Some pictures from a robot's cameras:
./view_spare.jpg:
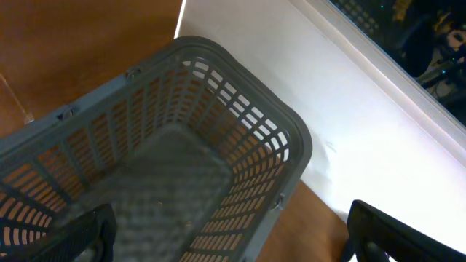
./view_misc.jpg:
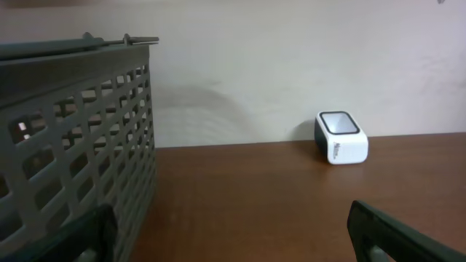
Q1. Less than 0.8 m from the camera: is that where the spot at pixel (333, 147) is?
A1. Yes

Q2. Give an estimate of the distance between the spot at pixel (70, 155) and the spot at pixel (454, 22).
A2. 0.802 m

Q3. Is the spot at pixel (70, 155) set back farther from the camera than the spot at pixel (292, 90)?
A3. No

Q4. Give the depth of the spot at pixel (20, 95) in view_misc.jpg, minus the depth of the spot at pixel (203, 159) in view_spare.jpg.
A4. -0.471 m

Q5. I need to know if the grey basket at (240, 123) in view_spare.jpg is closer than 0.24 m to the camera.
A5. No

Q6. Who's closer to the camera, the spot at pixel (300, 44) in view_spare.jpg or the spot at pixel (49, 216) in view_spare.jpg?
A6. The spot at pixel (49, 216) in view_spare.jpg

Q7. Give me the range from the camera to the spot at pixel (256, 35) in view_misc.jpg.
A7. 0.555 m

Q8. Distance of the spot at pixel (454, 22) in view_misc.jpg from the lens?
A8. 0.558 m

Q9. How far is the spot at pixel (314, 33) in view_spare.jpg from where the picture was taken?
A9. 0.459 m

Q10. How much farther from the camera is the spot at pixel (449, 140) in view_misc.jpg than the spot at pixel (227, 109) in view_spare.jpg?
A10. 0.120 m

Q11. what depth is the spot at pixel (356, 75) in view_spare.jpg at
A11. 0.459 m

